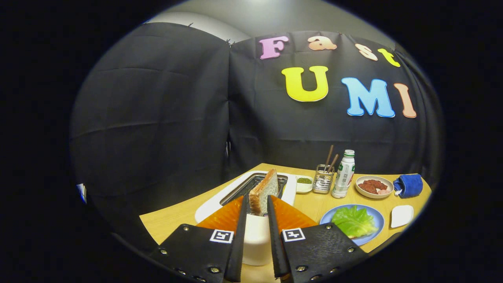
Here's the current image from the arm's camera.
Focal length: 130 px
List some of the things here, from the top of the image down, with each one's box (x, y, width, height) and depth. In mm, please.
colorful foam letter: [281, 66, 48, 36], 740 mm
white bottle: [331, 150, 24, 48], 343 mm
metal wire basket: [313, 164, 22, 30], 430 mm
small white dish: [296, 175, 17, 18], 467 mm

